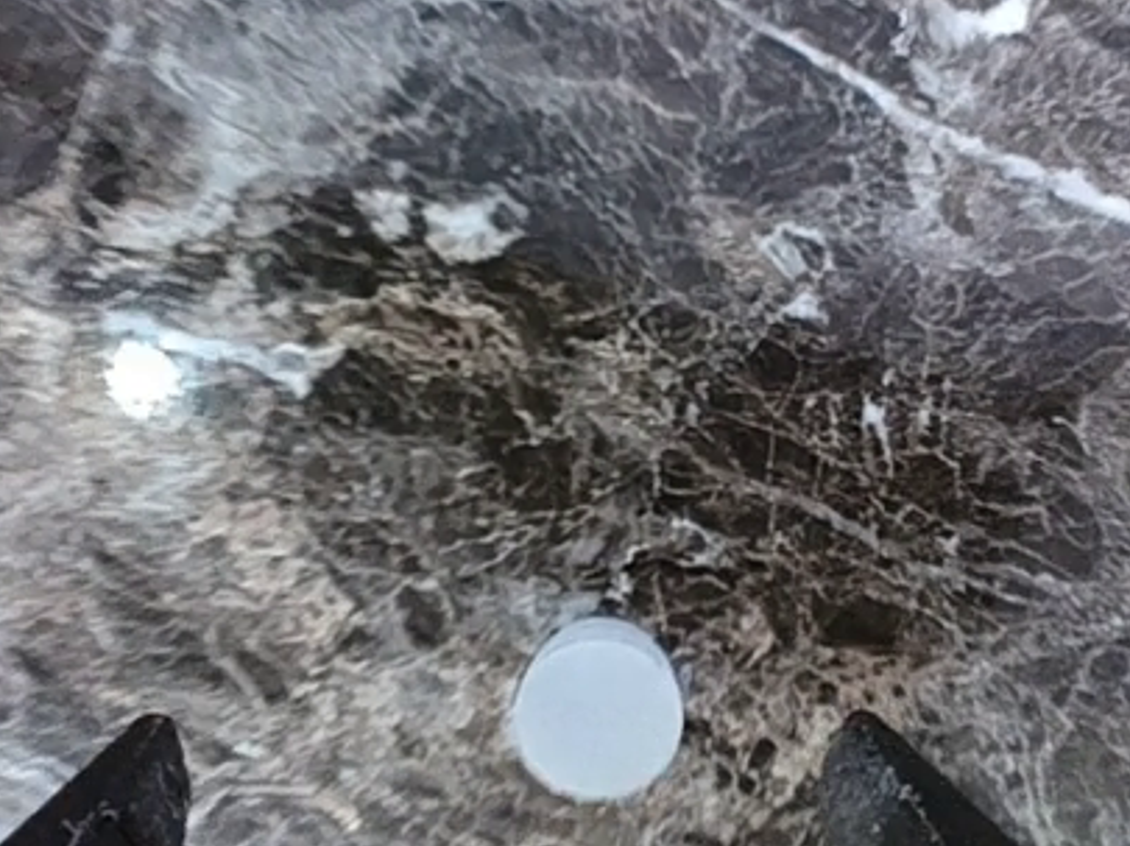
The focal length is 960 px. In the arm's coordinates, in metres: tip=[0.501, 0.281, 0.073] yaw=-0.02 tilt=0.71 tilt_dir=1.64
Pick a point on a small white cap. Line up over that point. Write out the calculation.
Small white cap: at (598, 699)
Spot straight below the gripper: (523, 719)
Gap right in the picture ≈ 0.010 m
Gap up in the picture ≈ 0.003 m
Picture right, in the arm's axes = (cos(yaw), sin(yaw)) = (cos(-0.02), sin(-0.02)) = (1.000, -0.020)
Picture up, in the arm's axes = (-sin(yaw), cos(yaw)) = (0.020, 1.000)
Move = gap right * picture right + gap up * picture up = 0.010 * (1.000, -0.020) + 0.003 * (0.020, 1.000) = (0.010, 0.003) m
Goal = tip + move = (0.501, 0.281) + (0.010, 0.003) = (0.511, 0.284) m
Distance to move = sqrt(0.010^2 + 0.003^2) = 0.010 m
Lined up before the move (within 0.02 m)? 0.010 < 0.02, so yes
